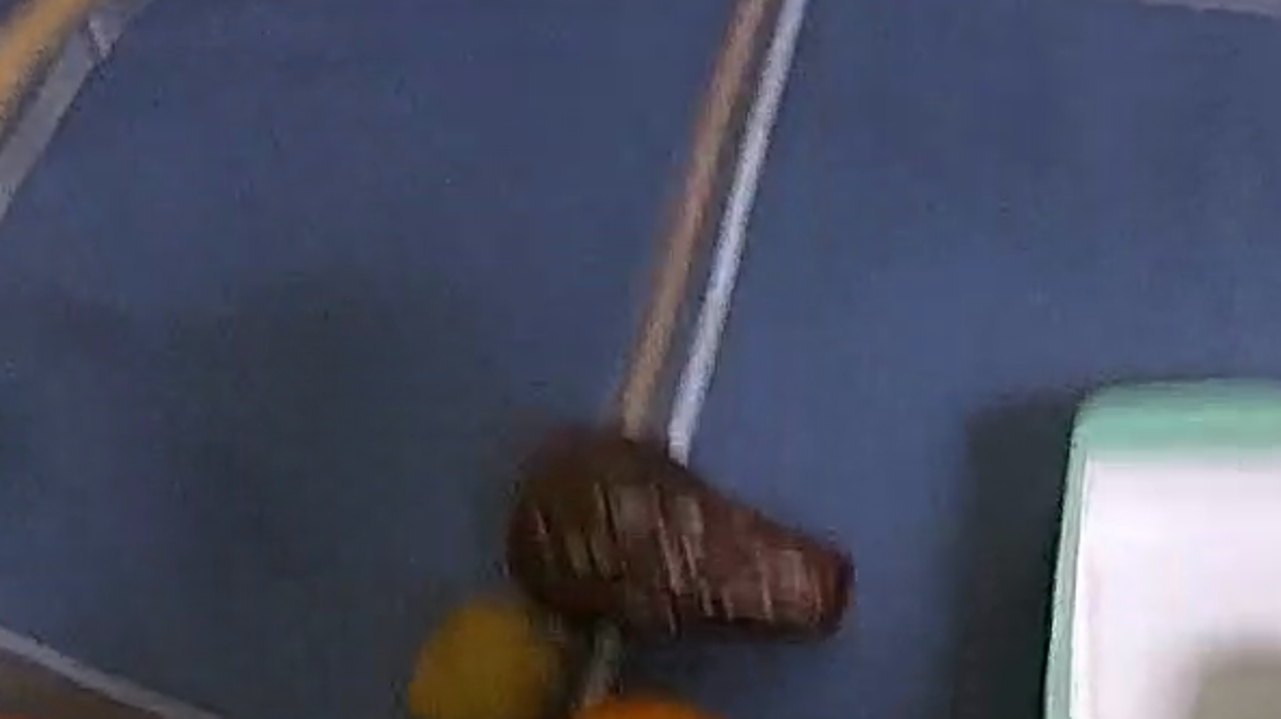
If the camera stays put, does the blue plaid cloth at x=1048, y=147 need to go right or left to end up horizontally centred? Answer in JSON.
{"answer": "left"}
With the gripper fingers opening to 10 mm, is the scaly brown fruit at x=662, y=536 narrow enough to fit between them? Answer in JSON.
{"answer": false}
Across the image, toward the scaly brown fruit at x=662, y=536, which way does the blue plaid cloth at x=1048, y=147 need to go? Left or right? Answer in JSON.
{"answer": "left"}
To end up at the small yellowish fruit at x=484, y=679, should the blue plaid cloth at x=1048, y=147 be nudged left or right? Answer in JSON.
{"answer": "left"}
